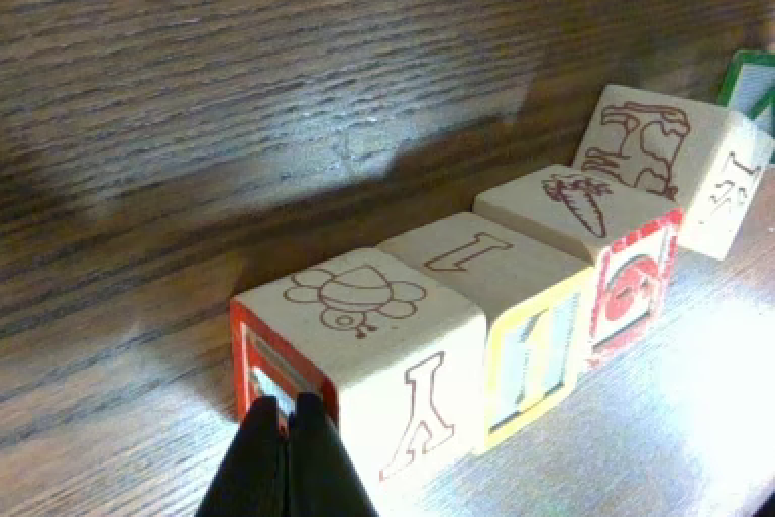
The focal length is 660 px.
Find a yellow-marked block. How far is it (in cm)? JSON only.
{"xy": [529, 285], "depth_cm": 11.3}
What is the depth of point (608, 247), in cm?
12.0
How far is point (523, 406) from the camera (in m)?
0.120
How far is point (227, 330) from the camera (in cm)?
11.4
